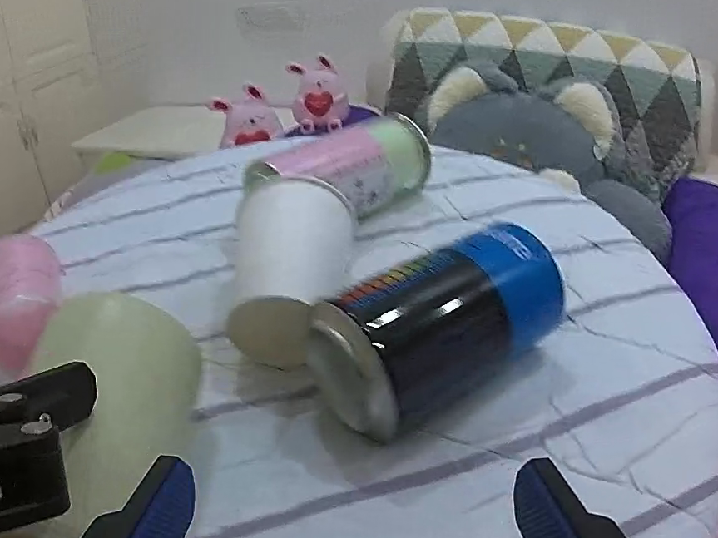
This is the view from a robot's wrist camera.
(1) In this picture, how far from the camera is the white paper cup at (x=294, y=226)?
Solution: 253 millimeters
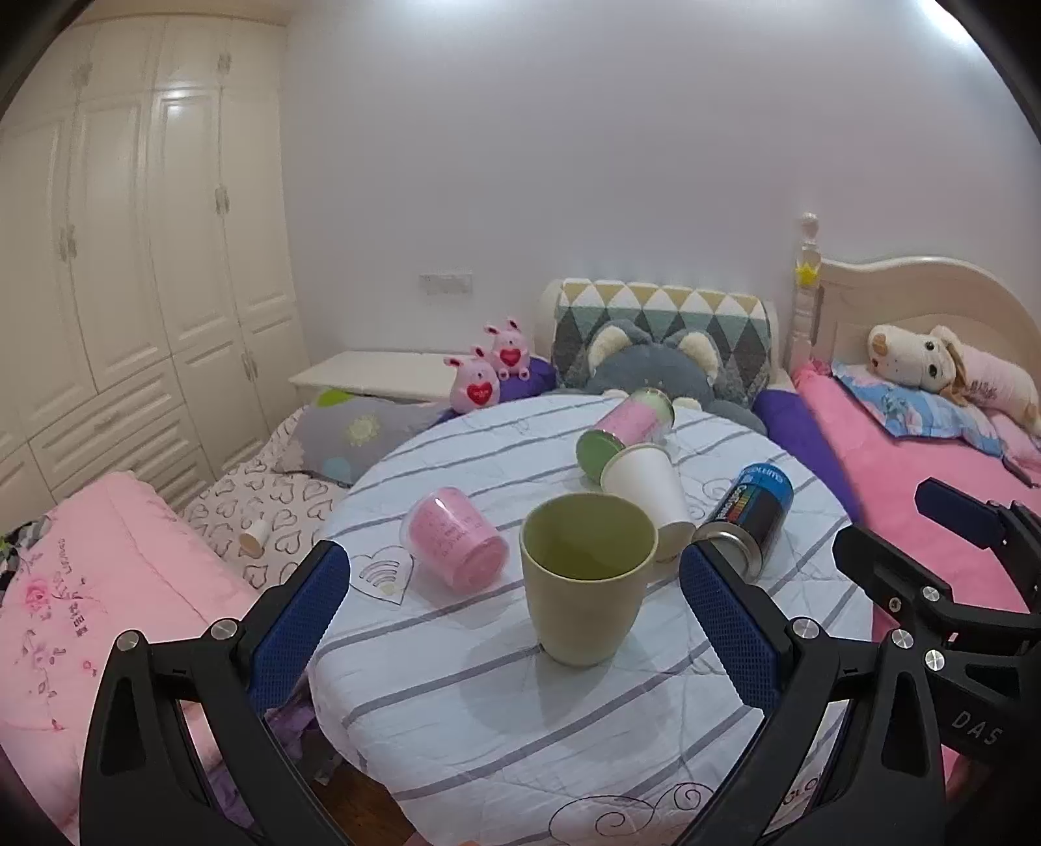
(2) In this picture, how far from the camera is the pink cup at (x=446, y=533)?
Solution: 284 millimeters
